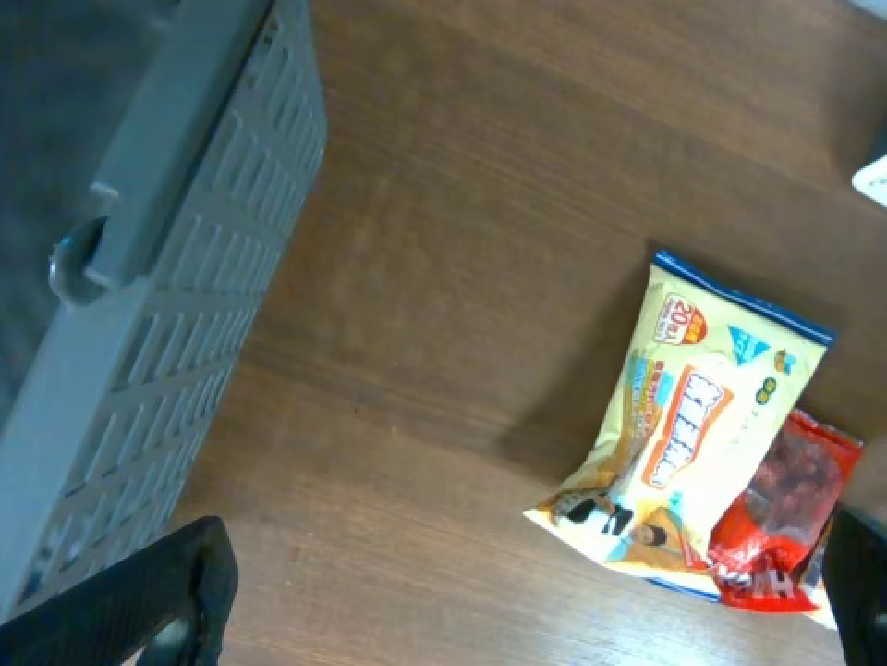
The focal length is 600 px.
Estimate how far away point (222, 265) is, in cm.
25.7
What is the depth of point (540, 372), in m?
0.436
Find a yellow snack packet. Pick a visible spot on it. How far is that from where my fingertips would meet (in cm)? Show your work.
Where the fingertips would meet: at (529, 548), depth ≈ 9.5 cm
Yellow snack packet: at (723, 357), depth ≈ 41.7 cm
Forward = object depth − fingertip depth = 41.7 − 9.5 = 32.2 cm
Right of the fingertips ≈ 13.2 cm
Down from the fingertips ≈ -1.8 cm
Distance = √(forward² + right² + down²) = √(32.2² + 13.2² + (-1.8)²) = 34.8 cm
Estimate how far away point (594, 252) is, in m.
0.441
